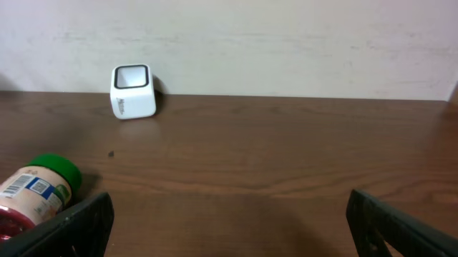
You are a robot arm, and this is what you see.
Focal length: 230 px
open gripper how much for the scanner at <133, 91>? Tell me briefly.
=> Around 8.7 centimetres, I'd say.
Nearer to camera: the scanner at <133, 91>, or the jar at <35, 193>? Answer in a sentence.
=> The jar is nearer the lens.
